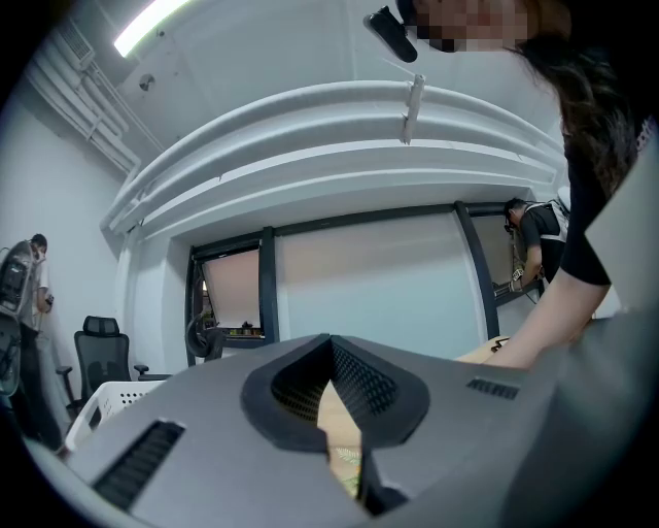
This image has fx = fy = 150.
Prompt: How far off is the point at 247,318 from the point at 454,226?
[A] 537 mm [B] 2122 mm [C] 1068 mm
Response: [B] 2122 mm

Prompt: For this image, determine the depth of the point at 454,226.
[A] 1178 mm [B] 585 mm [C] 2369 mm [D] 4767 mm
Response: [A] 1178 mm

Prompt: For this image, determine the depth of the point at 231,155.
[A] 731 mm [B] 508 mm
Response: [A] 731 mm

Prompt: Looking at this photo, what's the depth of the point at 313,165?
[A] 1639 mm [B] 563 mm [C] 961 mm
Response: [C] 961 mm

